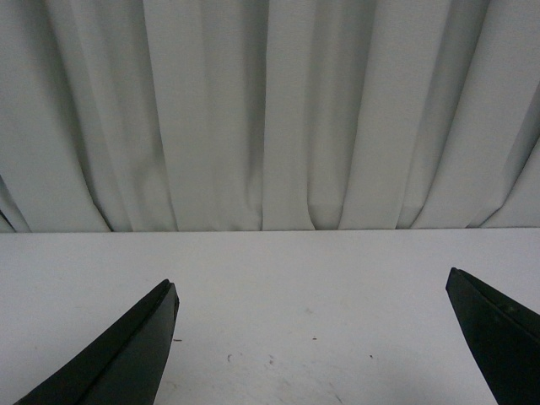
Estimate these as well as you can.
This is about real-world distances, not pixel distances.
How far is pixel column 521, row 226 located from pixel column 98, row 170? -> about 724 millimeters
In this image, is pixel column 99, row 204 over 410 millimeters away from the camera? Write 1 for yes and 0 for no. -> 1
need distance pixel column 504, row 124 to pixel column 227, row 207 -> about 417 millimeters
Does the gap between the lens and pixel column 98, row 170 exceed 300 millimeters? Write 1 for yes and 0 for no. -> 1
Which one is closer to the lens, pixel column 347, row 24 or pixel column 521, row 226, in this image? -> pixel column 347, row 24
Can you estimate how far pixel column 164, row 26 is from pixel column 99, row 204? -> about 321 millimeters
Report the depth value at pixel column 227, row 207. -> about 553 millimeters
